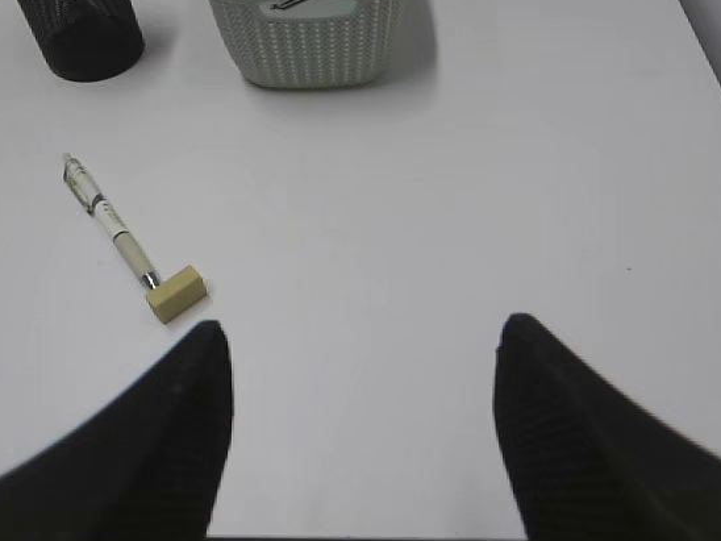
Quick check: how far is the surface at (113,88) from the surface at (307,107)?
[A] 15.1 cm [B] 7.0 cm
[A]
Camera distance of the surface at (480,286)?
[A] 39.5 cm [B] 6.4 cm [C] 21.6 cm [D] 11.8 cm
[A]
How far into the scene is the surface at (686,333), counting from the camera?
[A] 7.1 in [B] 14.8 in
[B]
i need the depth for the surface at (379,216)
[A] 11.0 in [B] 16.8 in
[B]
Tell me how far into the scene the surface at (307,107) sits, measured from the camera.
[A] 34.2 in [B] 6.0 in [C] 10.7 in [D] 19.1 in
[D]
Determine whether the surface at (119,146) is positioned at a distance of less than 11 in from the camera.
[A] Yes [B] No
[B]
